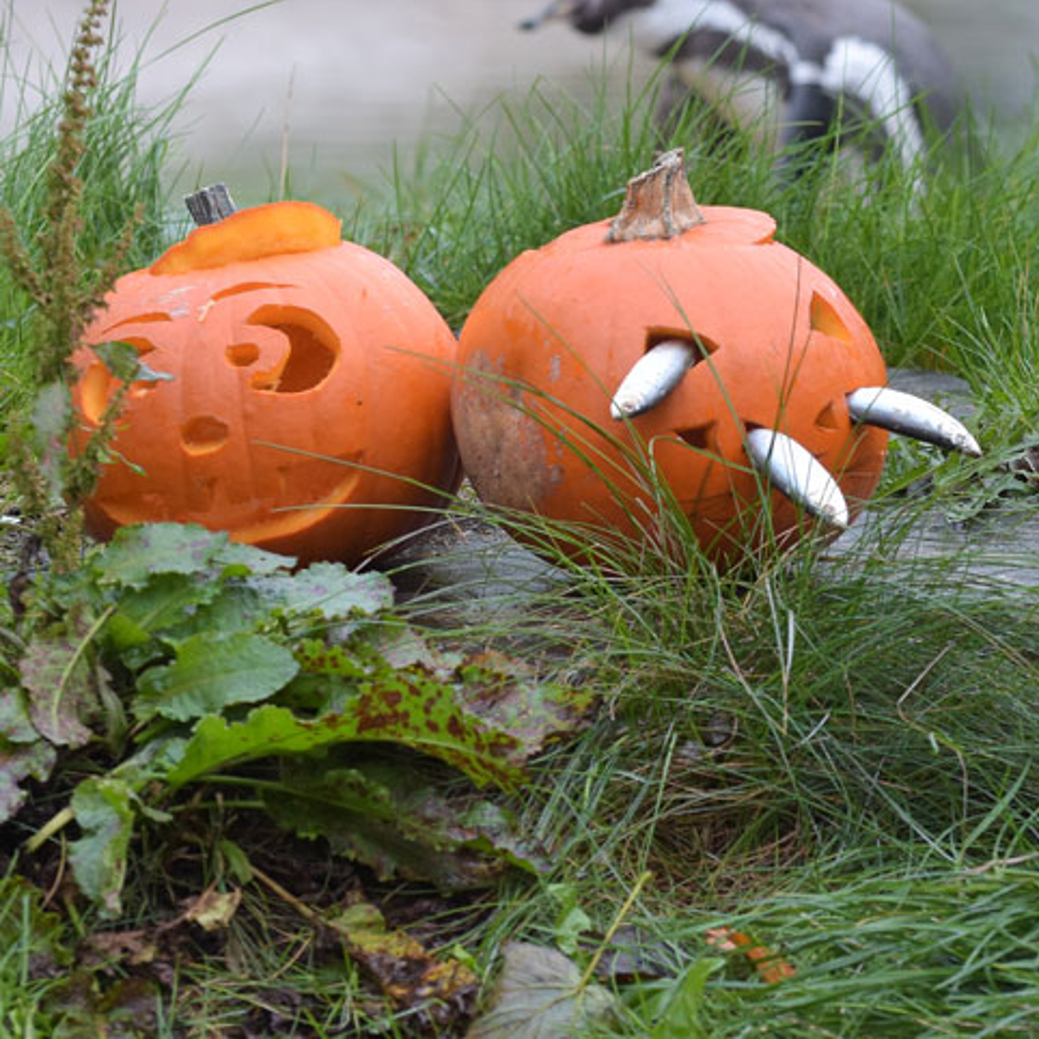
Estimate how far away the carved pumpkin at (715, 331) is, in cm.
383.9
